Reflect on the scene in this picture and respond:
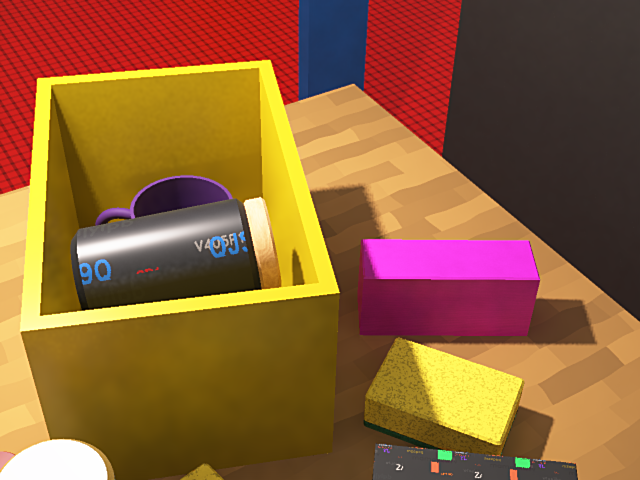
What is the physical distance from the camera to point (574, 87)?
3.386 ft

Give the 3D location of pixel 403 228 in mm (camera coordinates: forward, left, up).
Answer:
(915, -82, 11)

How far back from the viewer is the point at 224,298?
1.948ft

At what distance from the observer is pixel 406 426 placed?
70.7 centimetres

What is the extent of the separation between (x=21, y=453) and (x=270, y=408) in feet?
0.571

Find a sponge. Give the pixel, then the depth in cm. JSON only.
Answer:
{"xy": [442, 401], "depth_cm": 70.3}

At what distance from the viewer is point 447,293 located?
2.529 feet

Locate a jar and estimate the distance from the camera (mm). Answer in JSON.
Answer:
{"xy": [176, 255], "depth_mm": 643}

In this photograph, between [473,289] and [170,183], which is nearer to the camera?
[473,289]

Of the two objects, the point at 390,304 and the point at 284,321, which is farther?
the point at 390,304

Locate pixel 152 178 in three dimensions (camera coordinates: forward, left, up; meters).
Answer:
(0.867, 0.156, 0.057)

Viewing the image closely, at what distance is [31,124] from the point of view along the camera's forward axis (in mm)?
2602

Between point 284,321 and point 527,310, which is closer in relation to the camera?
point 284,321

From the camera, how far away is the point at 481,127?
1.204 meters

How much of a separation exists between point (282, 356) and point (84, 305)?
142 mm

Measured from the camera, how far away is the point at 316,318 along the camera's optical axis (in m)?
0.611

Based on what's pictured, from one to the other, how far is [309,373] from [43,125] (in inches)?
11.64

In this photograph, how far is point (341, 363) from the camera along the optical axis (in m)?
0.780

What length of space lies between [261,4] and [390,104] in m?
0.740
